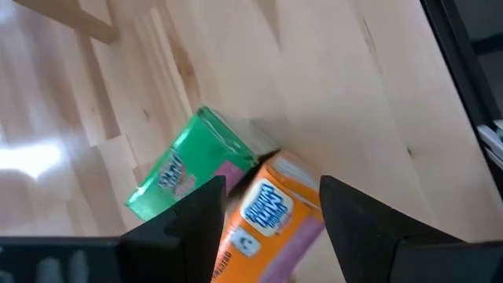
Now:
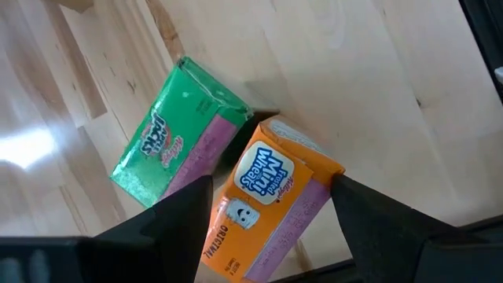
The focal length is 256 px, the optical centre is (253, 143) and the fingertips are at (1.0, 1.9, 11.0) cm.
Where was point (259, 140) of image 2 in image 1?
[264, 177]
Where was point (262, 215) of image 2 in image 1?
[262, 245]
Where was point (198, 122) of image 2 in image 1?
[210, 164]
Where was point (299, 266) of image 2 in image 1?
out of view
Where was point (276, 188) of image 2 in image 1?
[276, 222]
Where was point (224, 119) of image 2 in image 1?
[233, 165]
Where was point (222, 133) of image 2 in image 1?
[230, 175]
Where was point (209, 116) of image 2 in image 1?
[220, 161]
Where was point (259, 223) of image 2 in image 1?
[259, 252]
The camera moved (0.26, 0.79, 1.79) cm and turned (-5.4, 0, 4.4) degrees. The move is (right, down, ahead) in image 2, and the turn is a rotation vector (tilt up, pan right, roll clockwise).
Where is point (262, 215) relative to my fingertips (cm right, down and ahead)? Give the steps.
Match in image 1: (262, 245)
Lens distortion: small
With the camera's turn undone = (262, 245) rotated by (5.4, 0, -4.4) degrees = (268, 217)
Shift in x = 268 − 262 = 6 px, too small to triangulate
Depth ≈ 10.6 cm
Right of the camera = (x − centre x) × depth / focal length = (262 − 253) × 10.6 / 256 = 0.4 cm
Down from the camera = (y − centre y) × depth / focal length = (215 − 143) × 10.6 / 256 = 3.0 cm
From the fingertips = (right, down, depth) − fingertips = (0.4, 3.0, 10.6) − (1.0, 1.9, 11.0) = (-0.6, 1.1, -0.4) cm
If I closed now, would that point be between the fingertips? yes
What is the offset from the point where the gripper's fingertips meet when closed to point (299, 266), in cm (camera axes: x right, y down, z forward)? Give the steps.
Match in image 1: out of view, so can't triangulate
Depth ≈ 23.0 cm
Right of the camera ≈ 4.2 cm
Down from the camera ≈ 11.2 cm
From the fingertips = (right, down, depth) − fingertips = (4.2, 11.2, 23.0) − (1.0, 1.9, 11.0) = (3.2, 9.3, 12.0) cm
If I closed now, would that point be between the fingertips? no
